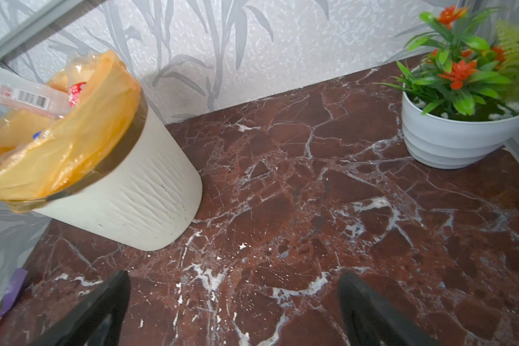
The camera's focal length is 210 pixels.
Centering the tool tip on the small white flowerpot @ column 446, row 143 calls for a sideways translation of 28.1 cm to the right.
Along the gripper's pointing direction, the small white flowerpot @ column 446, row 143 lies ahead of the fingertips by 19.6 cm.
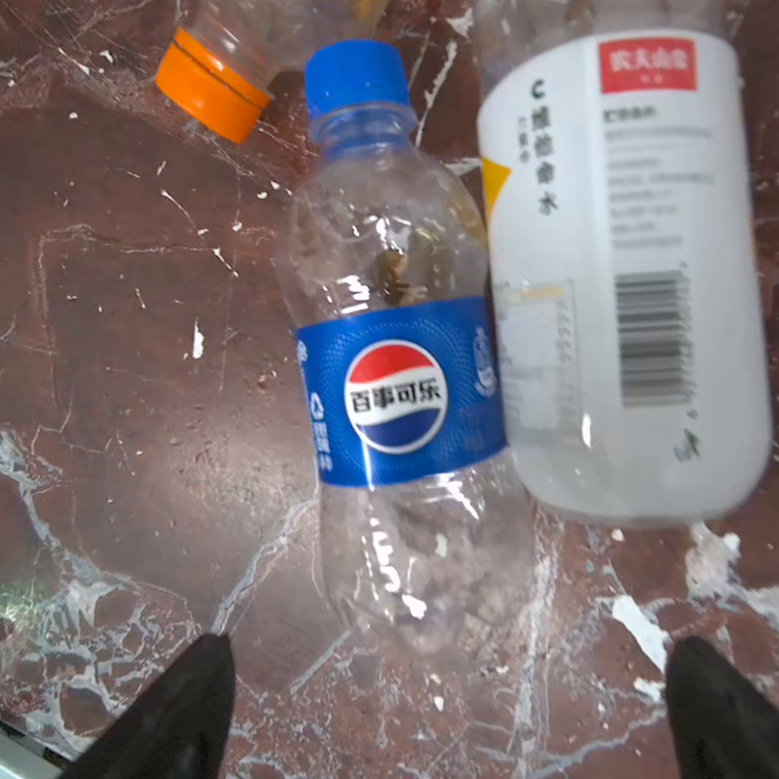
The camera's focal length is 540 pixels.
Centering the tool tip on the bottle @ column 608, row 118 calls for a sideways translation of 3.5 cm to the right.
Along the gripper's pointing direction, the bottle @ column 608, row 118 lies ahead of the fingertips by 6.4 cm.
